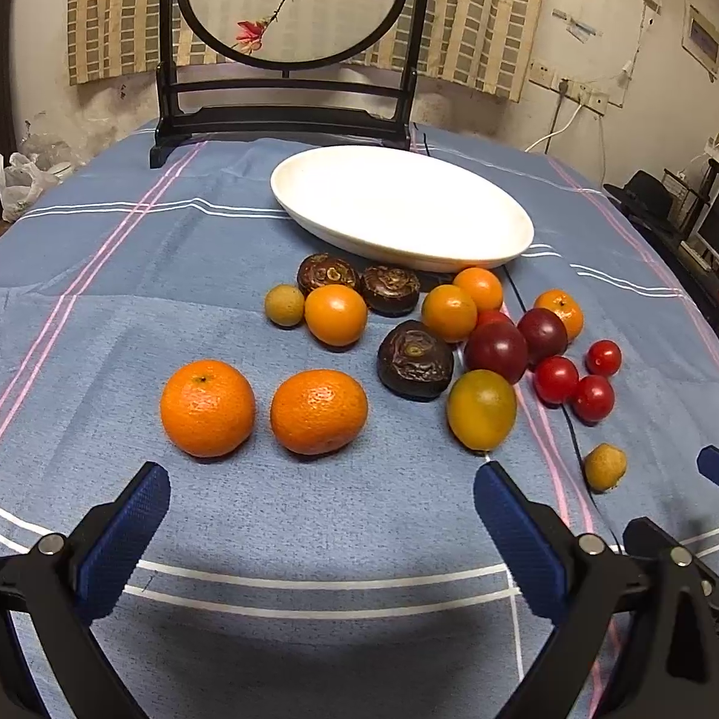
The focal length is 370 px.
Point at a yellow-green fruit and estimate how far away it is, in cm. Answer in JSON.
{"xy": [284, 301], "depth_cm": 22.1}
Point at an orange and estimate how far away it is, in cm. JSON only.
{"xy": [206, 399], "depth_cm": 15.3}
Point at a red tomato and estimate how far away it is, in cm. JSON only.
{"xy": [556, 375], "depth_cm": 19.8}
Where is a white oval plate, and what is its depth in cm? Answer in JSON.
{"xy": [391, 206], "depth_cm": 35.0}
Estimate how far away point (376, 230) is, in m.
0.312
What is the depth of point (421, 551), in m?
0.148
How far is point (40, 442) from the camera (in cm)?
16.0
